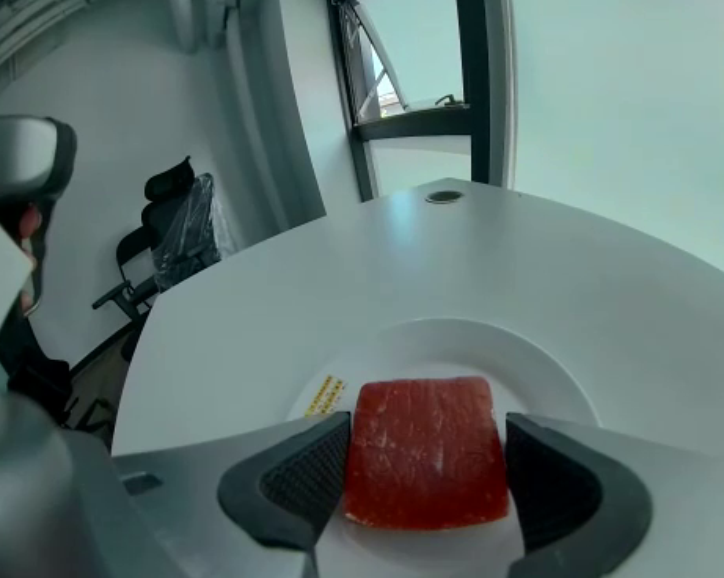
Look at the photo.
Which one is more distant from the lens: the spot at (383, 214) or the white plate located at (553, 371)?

the spot at (383, 214)

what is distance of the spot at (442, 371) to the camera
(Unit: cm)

11.5 cm

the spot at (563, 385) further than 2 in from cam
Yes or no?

yes

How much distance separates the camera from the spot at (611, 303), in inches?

4.3 in

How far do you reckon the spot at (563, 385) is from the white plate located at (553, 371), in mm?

9 mm

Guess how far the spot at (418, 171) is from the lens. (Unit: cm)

97.9 cm

